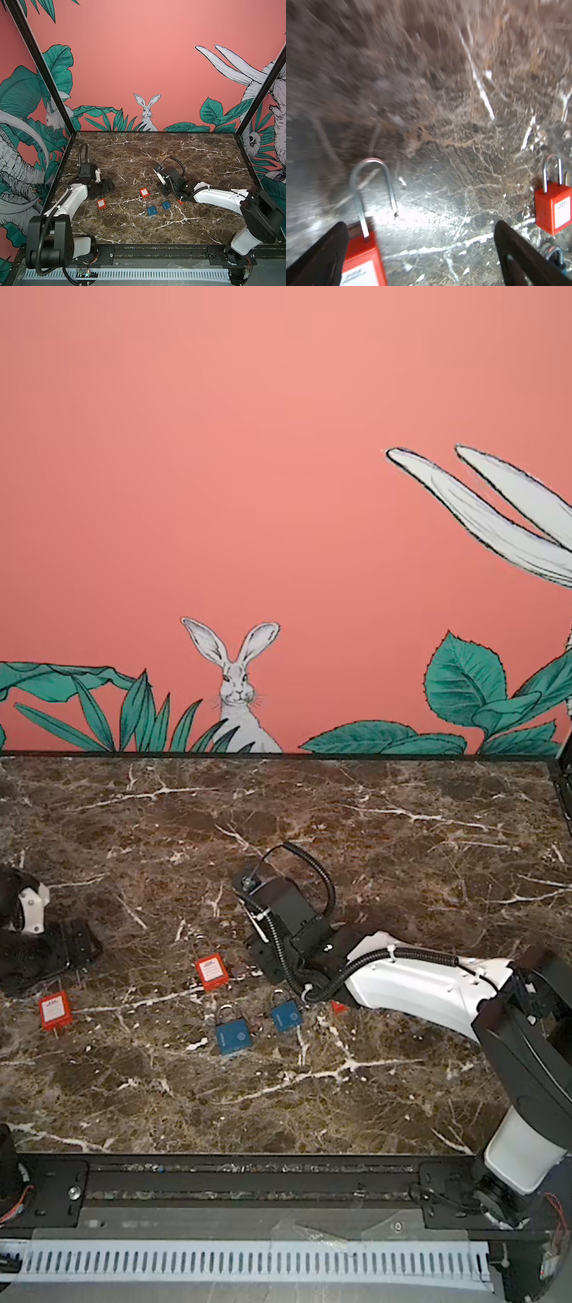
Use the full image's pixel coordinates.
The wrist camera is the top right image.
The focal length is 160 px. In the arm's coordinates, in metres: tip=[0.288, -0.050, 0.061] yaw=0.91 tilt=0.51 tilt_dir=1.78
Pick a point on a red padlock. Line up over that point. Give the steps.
Red padlock: pixel (363, 257)
Spot straight below the gripper: (398, 195)
Offset right in the image: about -0.030 m
Offset up in the image: about -0.033 m
Image right, in the arm's axes = (cos(yaw), sin(yaw)) = (cos(0.91), sin(0.91)) = (0.614, 0.790)
Image up, in the arm's axes = (-sin(yaw), cos(yaw)) = (-0.790, 0.614)
Move = offset right * image right + offset up * image up = -0.030 * (0.614, 0.790) + (-0.033) * (-0.790, 0.614) = (0.008, -0.044) m
New position = tip + move = (0.288, -0.050) + (0.008, -0.044) = (0.296, -0.094) m
Length of the move = sqrt(0.008^2 + (-0.044)^2) = 0.045 m
Lined up before the move (within 0.02 m)? 0.045 >= 0.02, so no
